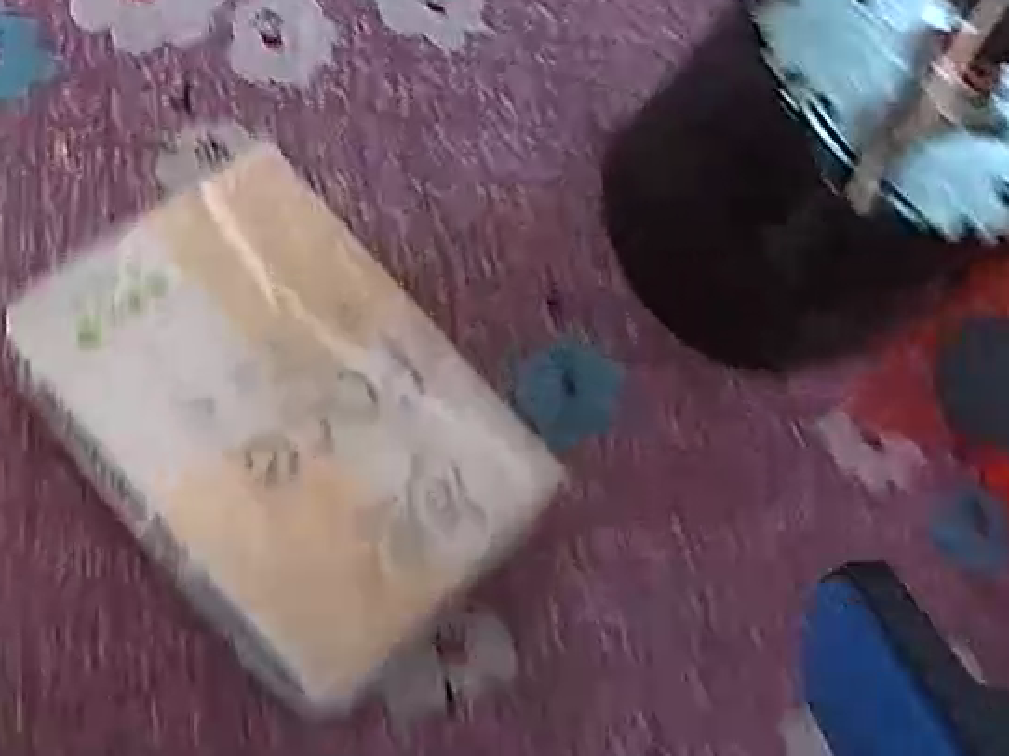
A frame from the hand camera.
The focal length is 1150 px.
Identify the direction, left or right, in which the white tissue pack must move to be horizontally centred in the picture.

right

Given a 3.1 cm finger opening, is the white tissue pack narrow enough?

no

